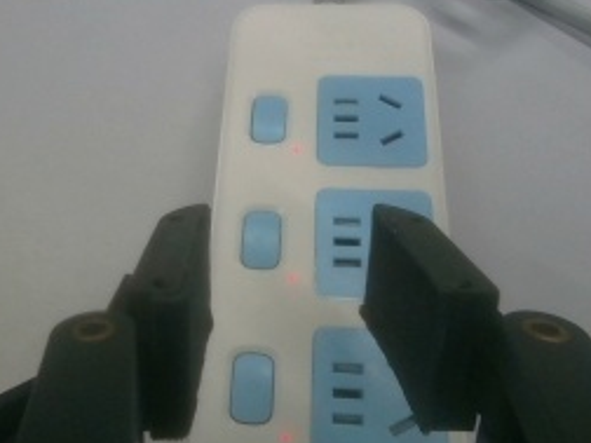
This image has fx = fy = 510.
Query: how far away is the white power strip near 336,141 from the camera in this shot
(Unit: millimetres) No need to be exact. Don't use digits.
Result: One hundred sixty-three millimetres
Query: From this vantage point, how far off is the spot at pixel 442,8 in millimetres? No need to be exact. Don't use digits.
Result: Two hundred twenty-one millimetres
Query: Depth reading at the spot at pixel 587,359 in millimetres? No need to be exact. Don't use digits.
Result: Sixty-seven millimetres
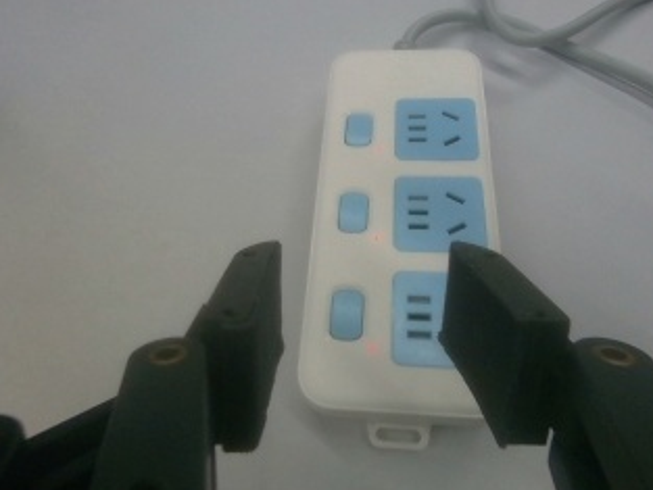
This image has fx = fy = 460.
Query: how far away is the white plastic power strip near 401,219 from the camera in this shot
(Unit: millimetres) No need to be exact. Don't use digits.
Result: One hundred seventy-five millimetres
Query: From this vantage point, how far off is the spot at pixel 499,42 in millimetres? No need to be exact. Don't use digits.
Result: Two hundred fifty-three millimetres
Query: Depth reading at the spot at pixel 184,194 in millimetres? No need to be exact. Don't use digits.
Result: Two hundred twenty-six millimetres
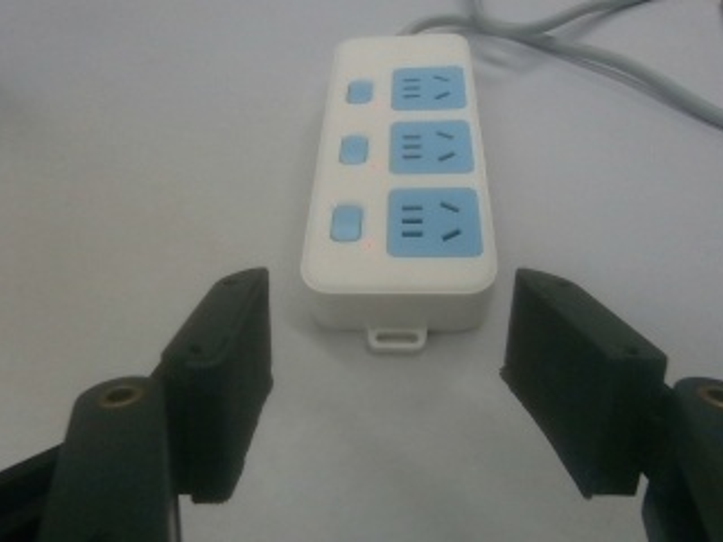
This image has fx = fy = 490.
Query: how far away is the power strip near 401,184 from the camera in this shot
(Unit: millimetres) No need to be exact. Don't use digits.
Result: One hundred ninety-nine millimetres
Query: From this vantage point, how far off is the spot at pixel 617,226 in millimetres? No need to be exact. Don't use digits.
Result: Two hundred sixteen millimetres
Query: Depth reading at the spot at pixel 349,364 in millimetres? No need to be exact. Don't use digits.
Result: One hundred eighty-seven millimetres
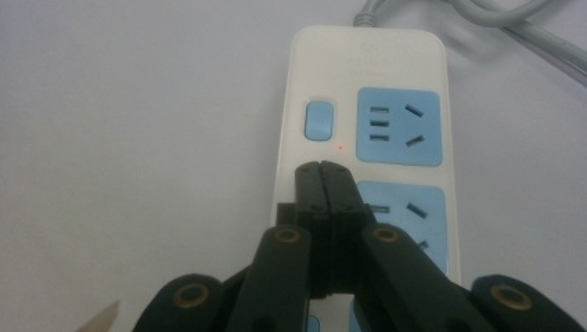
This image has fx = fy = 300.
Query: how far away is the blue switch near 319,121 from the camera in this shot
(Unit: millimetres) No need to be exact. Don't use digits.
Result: One hundred twenty-seven millimetres
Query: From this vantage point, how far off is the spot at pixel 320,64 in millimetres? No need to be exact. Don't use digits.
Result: One hundred thirty-five millimetres
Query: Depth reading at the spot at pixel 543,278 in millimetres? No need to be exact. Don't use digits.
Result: One hundred thirty-one millimetres
